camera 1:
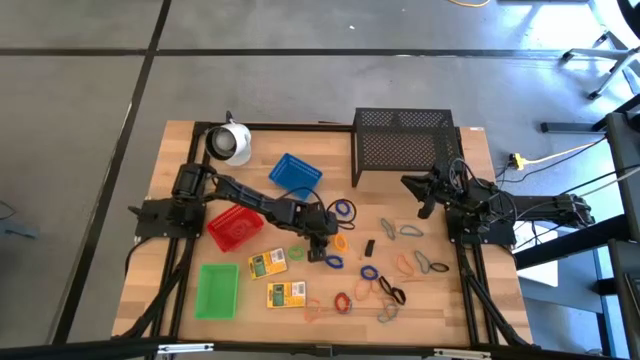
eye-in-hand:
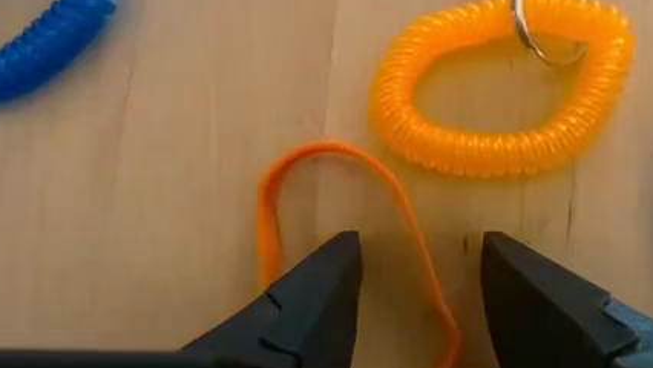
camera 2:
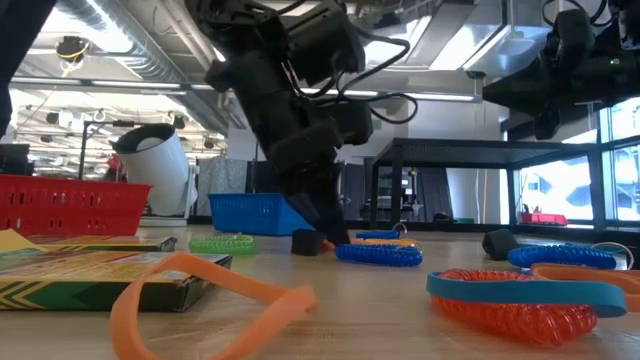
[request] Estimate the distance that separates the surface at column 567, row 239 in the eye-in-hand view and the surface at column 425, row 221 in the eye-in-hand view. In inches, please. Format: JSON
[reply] {"result_in": 1.3}
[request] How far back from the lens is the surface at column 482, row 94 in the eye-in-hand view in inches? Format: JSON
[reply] {"result_in": 4.3}
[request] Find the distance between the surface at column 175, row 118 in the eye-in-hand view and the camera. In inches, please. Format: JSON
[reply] {"result_in": 4.5}
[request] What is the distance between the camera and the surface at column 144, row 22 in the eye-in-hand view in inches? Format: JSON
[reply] {"result_in": 4.6}
